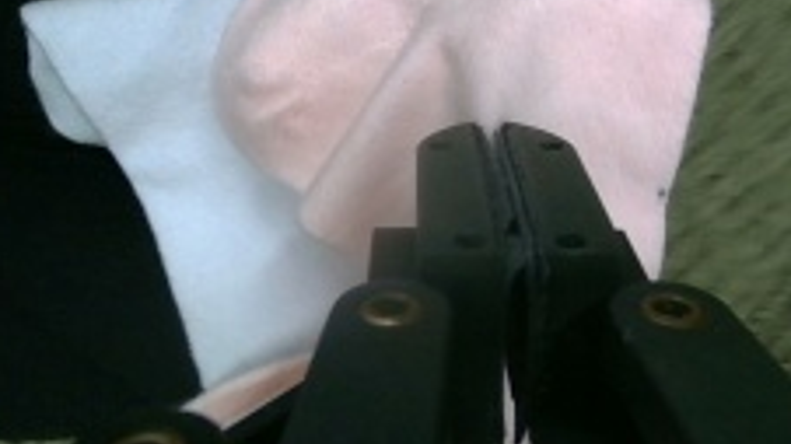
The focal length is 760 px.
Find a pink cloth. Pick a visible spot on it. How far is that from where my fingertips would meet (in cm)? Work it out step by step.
Where the fingertips would meet: at (481, 190), depth ≈ 11.4 cm
Pink cloth: at (460, 8), depth ≈ 13.5 cm
Ahead = object depth - fingertip depth = 13.5 - 11.4 = 2.1 cm
Right of the fingertips ≈ -0.2 cm
Down from the fingertips ≈ -3.1 cm
Distance = √(ahead² + right² + down²) = √(2.1² + (-0.2)² + (-3.1)²) = 3.7 cm
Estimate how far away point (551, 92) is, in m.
0.13
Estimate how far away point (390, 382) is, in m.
0.06
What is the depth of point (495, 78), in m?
0.13
